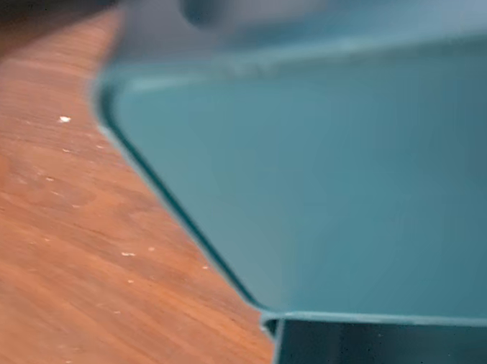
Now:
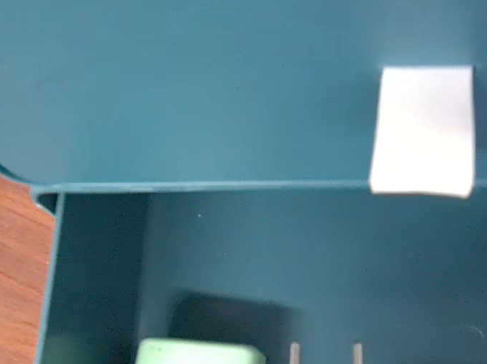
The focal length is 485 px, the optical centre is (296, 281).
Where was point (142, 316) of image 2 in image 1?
out of view
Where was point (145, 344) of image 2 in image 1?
out of view
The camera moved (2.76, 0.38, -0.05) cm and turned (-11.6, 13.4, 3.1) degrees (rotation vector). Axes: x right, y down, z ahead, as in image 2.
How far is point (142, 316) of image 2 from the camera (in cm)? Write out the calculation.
Match in image 1: out of view, so can't triangulate
Estimated depth ≈ 18.5 cm
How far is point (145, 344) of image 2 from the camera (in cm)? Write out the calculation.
Match in image 1: out of view, so can't triangulate
Estimated depth ≈ 16.2 cm
